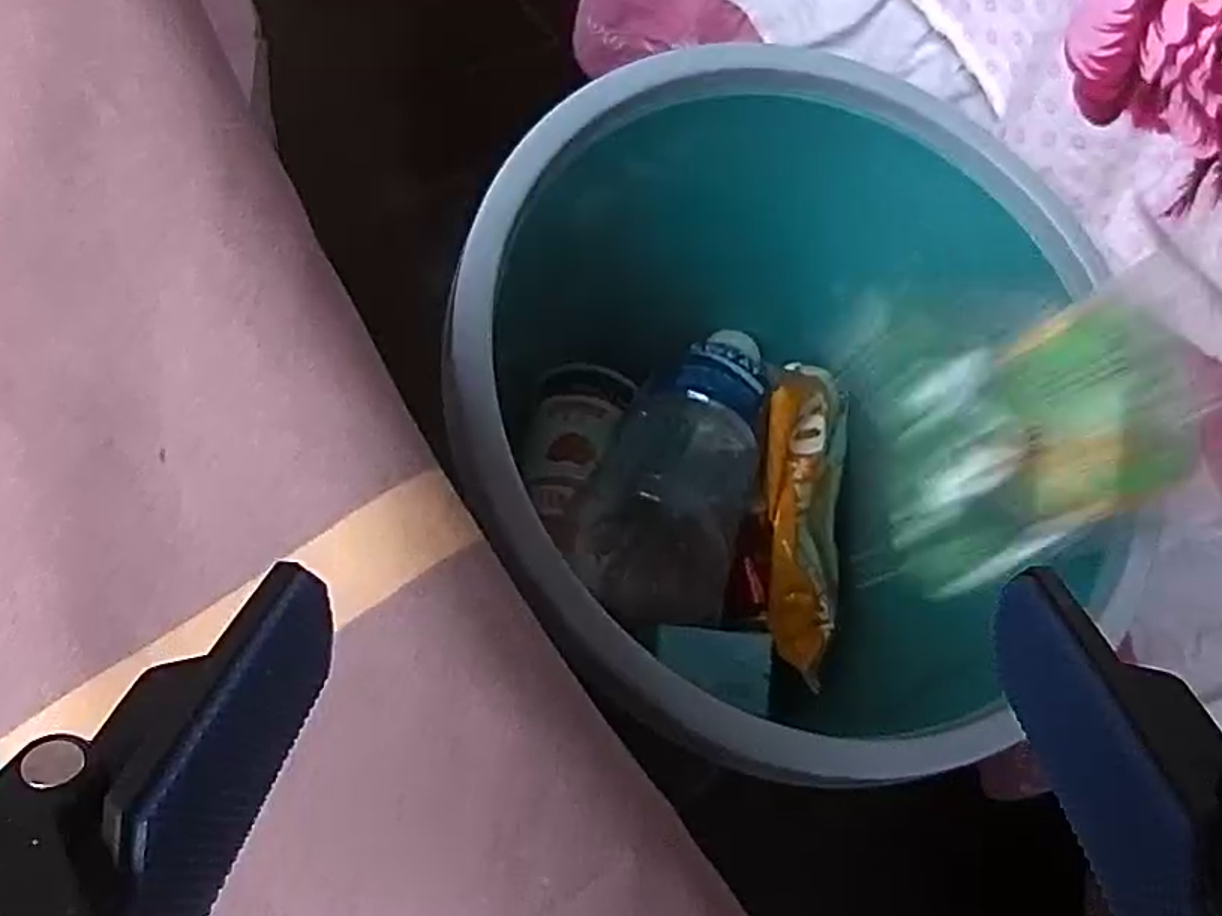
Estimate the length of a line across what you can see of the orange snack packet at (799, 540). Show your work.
True span ≈ 12.4 cm
Edge pixels: (793, 670), (809, 366)
Span in pixels = √((809 − 793)² + (670 − 366)²) = 304 px
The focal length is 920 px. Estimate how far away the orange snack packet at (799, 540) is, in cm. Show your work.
Distance = focal length × true span ÷ span in pixels = 920 × 12.4 ÷ 304 = 37.5 cm
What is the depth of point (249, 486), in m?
0.147
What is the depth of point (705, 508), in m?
0.336
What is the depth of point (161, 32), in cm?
17.8
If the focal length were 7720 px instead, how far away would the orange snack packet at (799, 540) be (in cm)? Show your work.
Distance = focal length × true span ÷ span in pixels = 7720 × 12.4 ÷ 304 = 314.9 cm
